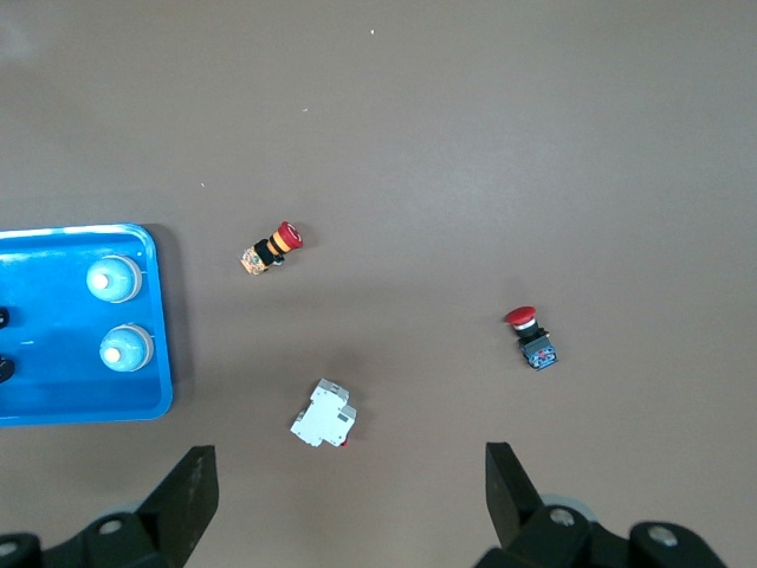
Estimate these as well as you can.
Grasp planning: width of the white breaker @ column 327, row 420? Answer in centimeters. 5.9 cm
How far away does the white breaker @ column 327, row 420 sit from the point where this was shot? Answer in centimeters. 59.6 cm
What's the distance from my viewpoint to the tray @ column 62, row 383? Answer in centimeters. 64.2 cm
